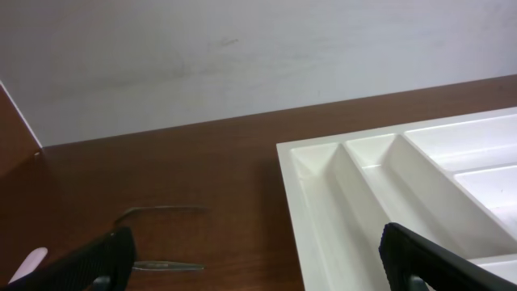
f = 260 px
The left/right gap between the gripper fingers and the tray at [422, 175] measures 208 millimetres to the right.
The forward offset of the tray from the gripper's fingertips along the gripper's axis is 212 millimetres.
